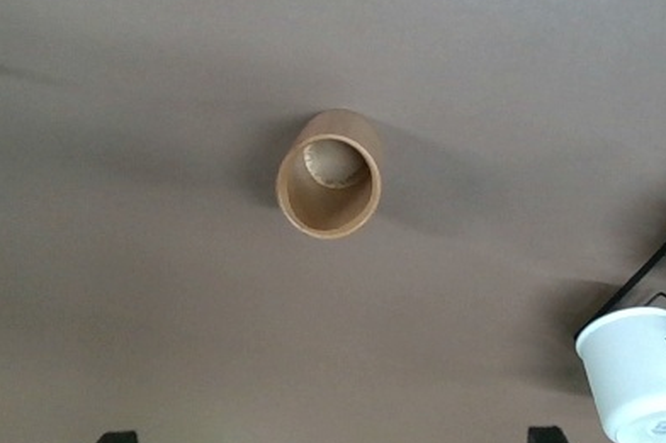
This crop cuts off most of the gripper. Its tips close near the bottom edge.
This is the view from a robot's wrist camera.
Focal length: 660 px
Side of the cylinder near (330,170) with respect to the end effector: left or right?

Left

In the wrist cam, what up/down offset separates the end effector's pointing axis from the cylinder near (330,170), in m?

0.035 m up

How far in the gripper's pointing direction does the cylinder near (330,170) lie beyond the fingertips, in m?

Around 0.429 m

